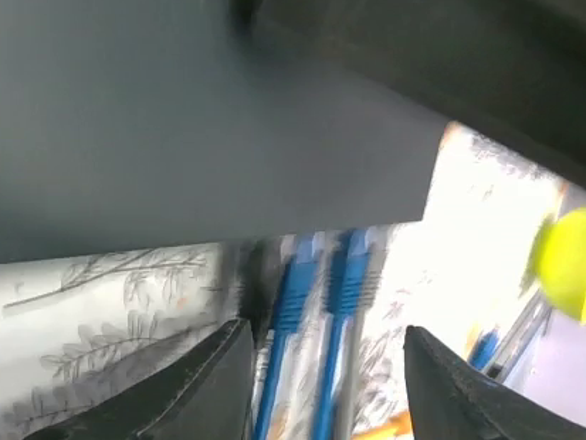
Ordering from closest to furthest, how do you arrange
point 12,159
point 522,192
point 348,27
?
1. point 12,159
2. point 348,27
3. point 522,192

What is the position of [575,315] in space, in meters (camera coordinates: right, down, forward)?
(0.256, 0.086, 0.481)

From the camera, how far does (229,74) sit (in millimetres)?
104

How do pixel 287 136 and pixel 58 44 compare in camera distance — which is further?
pixel 287 136

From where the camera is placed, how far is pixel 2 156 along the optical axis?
76 mm

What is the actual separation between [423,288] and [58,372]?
0.674 feet

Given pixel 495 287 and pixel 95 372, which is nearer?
pixel 95 372

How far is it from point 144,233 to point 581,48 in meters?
0.080

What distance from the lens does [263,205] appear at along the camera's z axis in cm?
12.0

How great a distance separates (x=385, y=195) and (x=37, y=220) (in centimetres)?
10.4

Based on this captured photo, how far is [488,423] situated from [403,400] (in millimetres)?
247

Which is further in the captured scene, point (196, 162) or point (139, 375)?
point (139, 375)

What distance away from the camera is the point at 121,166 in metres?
0.090

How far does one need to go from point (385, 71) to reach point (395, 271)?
6.41 inches

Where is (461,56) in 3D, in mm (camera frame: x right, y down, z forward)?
(29, -28, 97)

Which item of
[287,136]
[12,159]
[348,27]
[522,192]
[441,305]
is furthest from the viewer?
[522,192]

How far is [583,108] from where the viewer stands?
3.77 inches

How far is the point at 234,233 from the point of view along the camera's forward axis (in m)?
0.115

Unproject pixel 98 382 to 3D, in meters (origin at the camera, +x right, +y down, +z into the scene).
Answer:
(-0.045, 0.038, 0.129)

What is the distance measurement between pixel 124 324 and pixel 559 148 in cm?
10.0

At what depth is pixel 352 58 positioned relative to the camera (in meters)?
0.099

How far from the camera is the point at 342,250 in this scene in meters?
0.174

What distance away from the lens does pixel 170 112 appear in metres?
0.096
